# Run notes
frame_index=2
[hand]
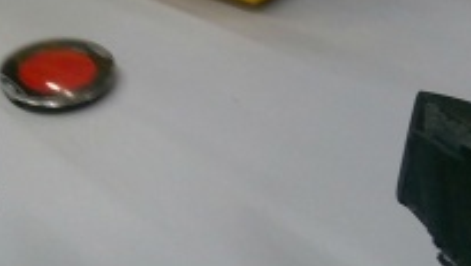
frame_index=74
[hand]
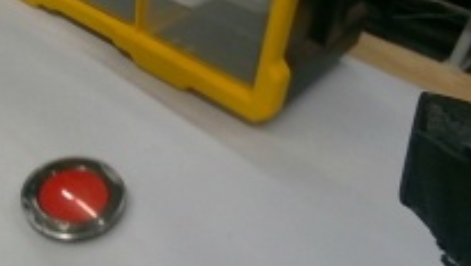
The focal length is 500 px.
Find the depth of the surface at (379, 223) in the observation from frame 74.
approximately 32.4 cm
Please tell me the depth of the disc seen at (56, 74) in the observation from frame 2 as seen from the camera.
approximately 24.3 cm
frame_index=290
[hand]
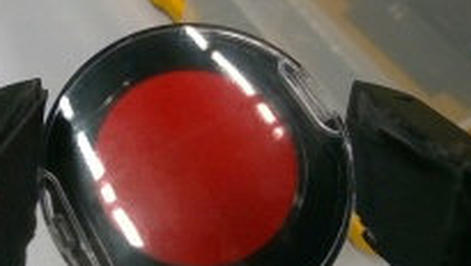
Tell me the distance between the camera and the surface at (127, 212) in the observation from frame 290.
approximately 7.9 cm
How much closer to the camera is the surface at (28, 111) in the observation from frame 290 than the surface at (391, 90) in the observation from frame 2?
20.0 cm
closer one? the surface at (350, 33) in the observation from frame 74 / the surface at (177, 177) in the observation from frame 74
the surface at (177, 177) in the observation from frame 74
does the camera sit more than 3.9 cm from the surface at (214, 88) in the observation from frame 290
yes
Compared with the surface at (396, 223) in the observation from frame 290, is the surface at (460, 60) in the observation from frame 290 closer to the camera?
no
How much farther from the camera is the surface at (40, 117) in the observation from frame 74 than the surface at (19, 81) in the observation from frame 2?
10.4 cm
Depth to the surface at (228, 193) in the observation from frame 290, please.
approximately 8.2 cm
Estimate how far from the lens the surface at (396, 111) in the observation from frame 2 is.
approximately 26.5 cm
